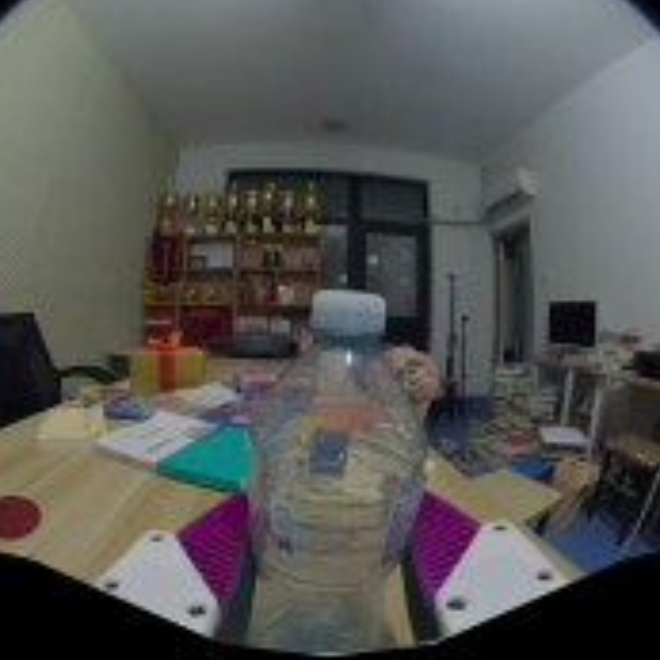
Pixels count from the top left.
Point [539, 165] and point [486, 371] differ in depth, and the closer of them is point [539, 165].
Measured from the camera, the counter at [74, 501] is 0.25 meters away.
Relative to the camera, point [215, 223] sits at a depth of 3.31 meters.
